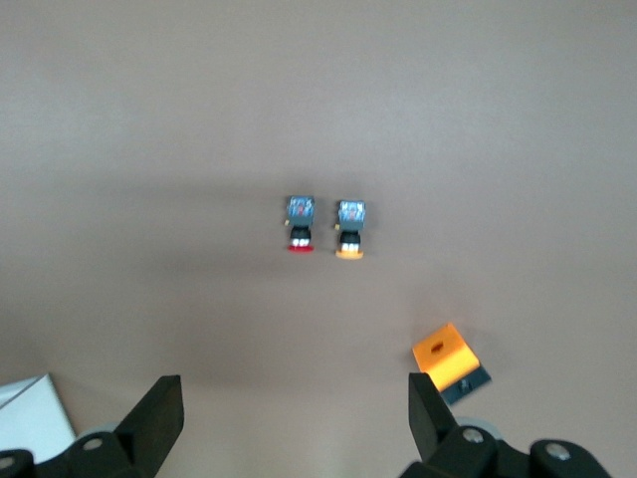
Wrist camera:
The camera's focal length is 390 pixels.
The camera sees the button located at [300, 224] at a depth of 0.52 m.
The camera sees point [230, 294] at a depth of 0.58 m.
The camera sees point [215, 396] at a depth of 0.62 m.
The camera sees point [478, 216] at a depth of 0.54 m.
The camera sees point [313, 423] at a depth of 0.62 m.
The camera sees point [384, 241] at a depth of 0.55 m.
